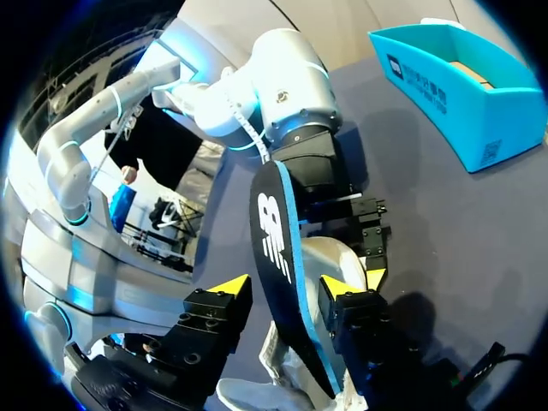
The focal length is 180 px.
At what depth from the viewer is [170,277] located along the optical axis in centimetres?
65.9

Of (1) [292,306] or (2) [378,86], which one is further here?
(2) [378,86]

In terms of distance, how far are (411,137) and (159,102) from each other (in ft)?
2.157

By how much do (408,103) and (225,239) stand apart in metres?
0.520

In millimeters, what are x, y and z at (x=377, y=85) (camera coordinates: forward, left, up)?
(343, -240, 329)

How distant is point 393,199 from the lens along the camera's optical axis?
0.223m

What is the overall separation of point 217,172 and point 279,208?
580 mm

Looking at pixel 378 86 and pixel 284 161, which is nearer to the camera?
pixel 284 161

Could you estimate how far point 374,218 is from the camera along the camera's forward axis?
0.513 ft

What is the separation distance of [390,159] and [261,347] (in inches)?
14.67

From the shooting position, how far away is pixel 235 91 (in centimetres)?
20.4

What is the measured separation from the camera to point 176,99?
1.102 ft

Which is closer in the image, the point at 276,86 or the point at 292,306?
the point at 292,306

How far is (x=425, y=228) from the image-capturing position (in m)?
0.180

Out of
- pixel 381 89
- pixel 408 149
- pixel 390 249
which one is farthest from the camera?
pixel 381 89

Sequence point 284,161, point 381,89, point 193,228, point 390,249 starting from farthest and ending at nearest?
point 193,228, point 381,89, point 390,249, point 284,161

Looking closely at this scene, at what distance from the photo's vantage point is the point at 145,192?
204.9 centimetres

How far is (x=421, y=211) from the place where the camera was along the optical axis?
191mm

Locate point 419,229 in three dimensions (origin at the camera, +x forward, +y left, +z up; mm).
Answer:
(185, -172, -24)

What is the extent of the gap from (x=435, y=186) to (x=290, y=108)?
0.219m

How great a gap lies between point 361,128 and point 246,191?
30.7 cm

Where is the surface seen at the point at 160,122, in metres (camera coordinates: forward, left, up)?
(0.730, 0.692, 0.490)

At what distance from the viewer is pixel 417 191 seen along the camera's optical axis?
8.06 inches
